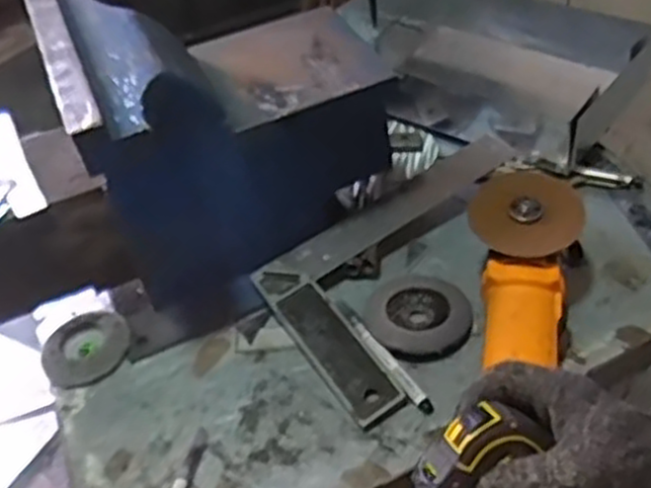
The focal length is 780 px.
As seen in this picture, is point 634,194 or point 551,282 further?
point 634,194

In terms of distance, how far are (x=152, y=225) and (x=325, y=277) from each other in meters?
0.161

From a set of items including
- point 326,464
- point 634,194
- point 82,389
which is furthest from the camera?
point 634,194

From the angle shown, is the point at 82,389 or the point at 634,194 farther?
the point at 634,194

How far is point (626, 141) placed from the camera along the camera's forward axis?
141.3 centimetres

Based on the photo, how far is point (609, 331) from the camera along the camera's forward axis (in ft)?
2.212

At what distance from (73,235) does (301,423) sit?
0.791ft

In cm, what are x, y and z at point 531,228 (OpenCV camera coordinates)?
(17.7, -1.3, 65.5)

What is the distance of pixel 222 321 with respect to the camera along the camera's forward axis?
750mm

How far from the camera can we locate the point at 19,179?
25.93 inches

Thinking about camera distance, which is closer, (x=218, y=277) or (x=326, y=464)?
(x=326, y=464)

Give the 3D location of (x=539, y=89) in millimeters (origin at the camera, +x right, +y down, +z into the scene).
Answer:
(292, -209, 1022)

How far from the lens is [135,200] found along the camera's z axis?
2.180 feet

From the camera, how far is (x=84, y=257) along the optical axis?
2.233 ft

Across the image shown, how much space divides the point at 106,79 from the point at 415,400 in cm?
35.1

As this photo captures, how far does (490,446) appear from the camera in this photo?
1.544ft

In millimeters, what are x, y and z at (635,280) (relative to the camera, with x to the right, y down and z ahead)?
(289, 33, 707)

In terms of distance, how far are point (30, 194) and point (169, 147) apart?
0.115 metres

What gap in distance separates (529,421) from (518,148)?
40.8 cm

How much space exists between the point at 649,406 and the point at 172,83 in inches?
36.18

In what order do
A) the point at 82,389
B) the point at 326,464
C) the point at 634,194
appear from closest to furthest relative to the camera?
the point at 326,464 < the point at 82,389 < the point at 634,194

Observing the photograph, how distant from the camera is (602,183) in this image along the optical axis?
2.591 feet

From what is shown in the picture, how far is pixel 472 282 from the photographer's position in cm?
73.4
